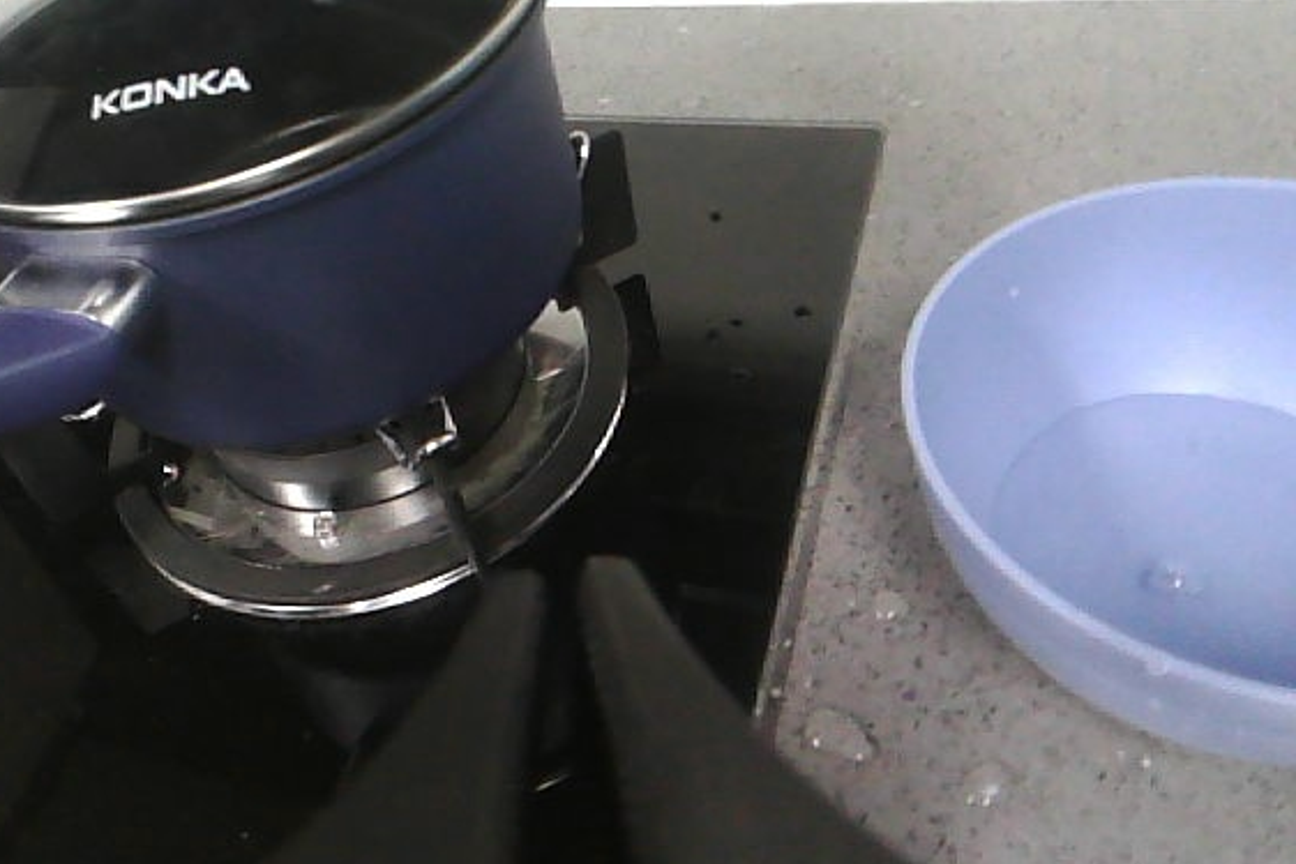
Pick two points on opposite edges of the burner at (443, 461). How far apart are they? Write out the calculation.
Actual size ≈ 14.9 cm
Edges: (178, 585), (625, 376)
Size in pixels = sqrt((625 - 178)^2 + (585 - 376)^2) = 493 px
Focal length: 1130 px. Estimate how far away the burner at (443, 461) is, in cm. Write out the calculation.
Depth = focal length * actual size / size in pixels = 1130 * 14.9 / 493 = 34.2 cm
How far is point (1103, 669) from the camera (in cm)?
22.0
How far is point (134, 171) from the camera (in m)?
0.234
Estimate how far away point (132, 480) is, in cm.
36.0
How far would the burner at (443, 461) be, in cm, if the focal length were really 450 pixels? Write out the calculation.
Depth = focal length * actual size / size in pixels = 450 * 14.9 / 493 = 13.6 cm
